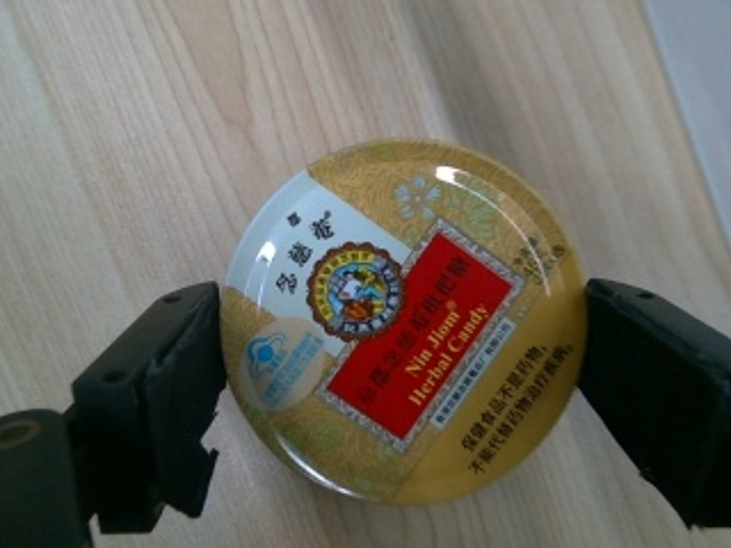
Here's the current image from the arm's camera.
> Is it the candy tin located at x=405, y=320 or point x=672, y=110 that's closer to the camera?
the candy tin located at x=405, y=320
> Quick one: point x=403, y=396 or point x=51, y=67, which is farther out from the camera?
point x=51, y=67
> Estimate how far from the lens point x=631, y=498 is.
0.123 metres
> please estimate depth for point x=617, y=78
0.116 metres
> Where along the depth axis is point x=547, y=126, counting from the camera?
0.115 metres
